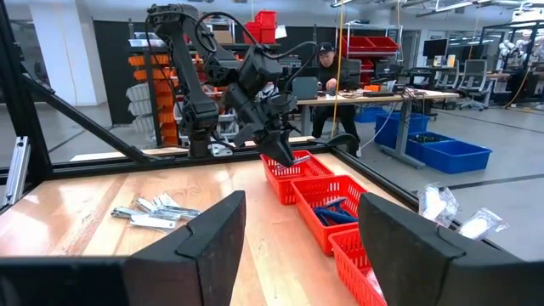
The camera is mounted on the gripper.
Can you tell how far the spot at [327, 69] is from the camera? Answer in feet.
8.1 ft.
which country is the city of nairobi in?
kenya
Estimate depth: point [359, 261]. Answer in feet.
1.2 ft.
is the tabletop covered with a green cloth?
no, it's bare wood
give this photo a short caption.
robot arm over a wooden workbench
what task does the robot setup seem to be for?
sorting items into bins
